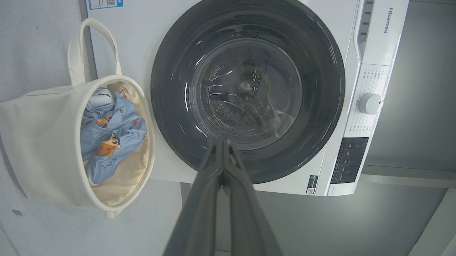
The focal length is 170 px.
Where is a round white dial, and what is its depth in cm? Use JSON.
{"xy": [370, 103], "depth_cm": 43.7}
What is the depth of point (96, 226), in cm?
60.3
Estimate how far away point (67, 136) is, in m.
0.289
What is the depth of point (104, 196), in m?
0.444
